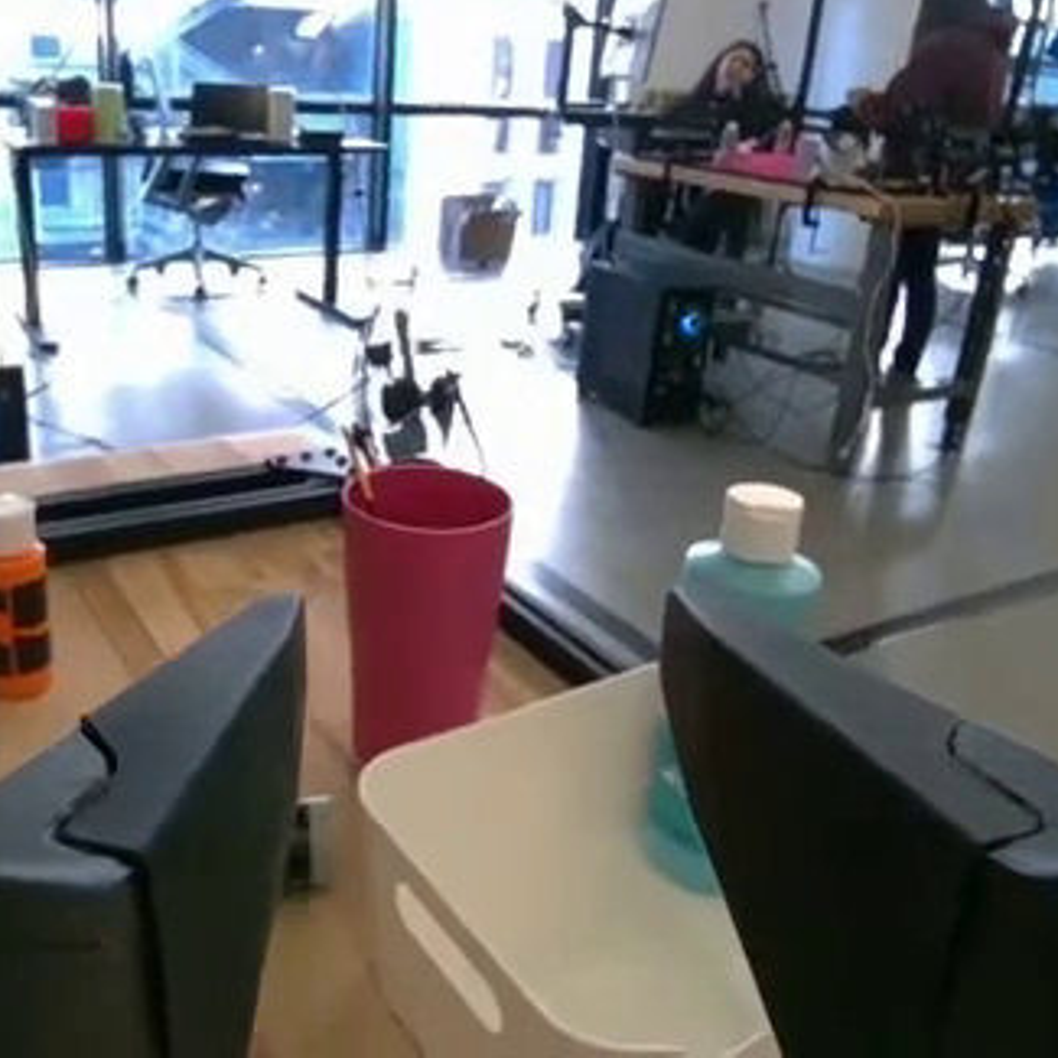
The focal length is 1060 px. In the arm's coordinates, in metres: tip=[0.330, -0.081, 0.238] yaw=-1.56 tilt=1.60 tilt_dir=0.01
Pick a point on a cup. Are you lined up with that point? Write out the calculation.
Cup: at (428, 603)
Where the gripper would land if lowered vertically: below the image
Offset right in the image ≈ -0.001 m
Offset up in the image ≈ 0.311 m
Image right, in the arm's axes = (cos(yaw), sin(yaw)) = (cos(-1.56), sin(-1.56)) = (0.011, -1.000)
Image up, in the arm's axes = (-sin(yaw), cos(yaw)) = (1.000, 0.011)
Move = offset right × image right + offset up × image up = -0.001 × (0.011, -1.000) + 0.311 × (1.000, 0.011) = (0.311, 0.004) m
New position = tip + move = (0.330, -0.081) + (0.311, 0.004) = (0.641, -0.077) m
Length of the move = √(0.311² + 0.004²) = 0.311 m
Lined up (within 0.02 m)? 0.311 ≥ 0.02, so no
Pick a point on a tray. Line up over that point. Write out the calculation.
Tray: at (561, 861)
Where the gripper would land if lowered vertically: below the image
Offset right in the image ≈ 0.053 m
Offset up in the image ≈ 0.253 m
Image right, in the arm's axes = (cos(yaw), sin(yaw)) = (cos(-1.56), sin(-1.56)) = (0.011, -1.000)
Image up, in the arm's axes = (-sin(yaw), cos(yaw)) = (1.000, 0.011)
Move = offset right × image right + offset up × image up = 0.053 × (0.011, -1.000) + 0.253 × (1.000, 0.011) = (0.254, -0.050) m
New position = tip + move = (0.330, -0.081) + (0.254, -0.050) = (0.584, -0.131) m
Length of the move = √(0.254² + (-0.050)²) = 0.259 m
Lined up already (within 0.02 m)? 0.259 ≥ 0.02, so no
